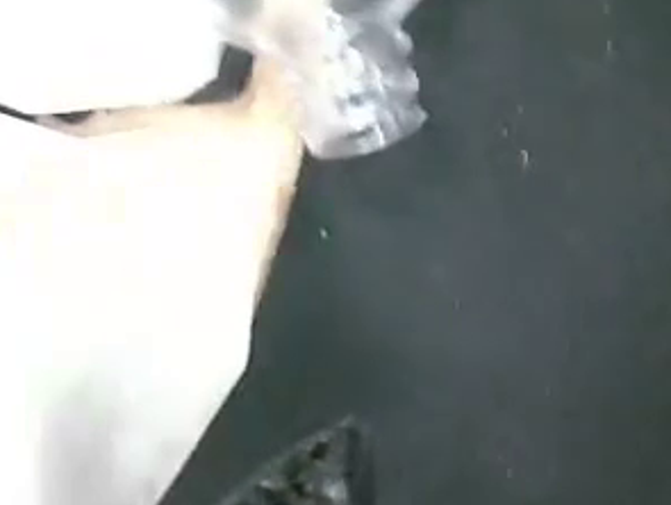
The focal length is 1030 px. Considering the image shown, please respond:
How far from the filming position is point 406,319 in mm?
190

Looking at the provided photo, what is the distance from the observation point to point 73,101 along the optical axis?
0.18 m

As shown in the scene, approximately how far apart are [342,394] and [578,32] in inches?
3.21

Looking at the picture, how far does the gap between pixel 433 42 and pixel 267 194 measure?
0.04 metres

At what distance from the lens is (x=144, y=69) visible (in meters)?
0.18

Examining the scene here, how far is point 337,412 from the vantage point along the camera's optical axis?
20.2 centimetres

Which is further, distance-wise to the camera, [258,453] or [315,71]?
[258,453]

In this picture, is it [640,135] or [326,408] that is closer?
[640,135]

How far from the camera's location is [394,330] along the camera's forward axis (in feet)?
0.63

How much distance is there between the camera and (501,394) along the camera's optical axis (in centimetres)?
19.2

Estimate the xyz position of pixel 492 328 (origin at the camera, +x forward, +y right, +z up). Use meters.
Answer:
(0.187, 0.029, -0.014)

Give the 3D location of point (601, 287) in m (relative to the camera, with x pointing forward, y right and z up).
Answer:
(0.179, 0.047, -0.006)

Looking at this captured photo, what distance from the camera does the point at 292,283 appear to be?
193 mm

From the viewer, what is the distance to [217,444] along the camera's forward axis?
21.2cm

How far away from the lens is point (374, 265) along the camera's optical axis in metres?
0.19

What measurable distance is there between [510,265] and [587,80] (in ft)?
0.12

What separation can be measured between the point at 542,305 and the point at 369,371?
36 mm

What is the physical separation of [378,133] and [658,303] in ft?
0.19

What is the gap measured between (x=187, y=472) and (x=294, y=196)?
68 mm

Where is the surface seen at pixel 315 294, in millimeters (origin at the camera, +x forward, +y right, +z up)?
(192, -4, -8)
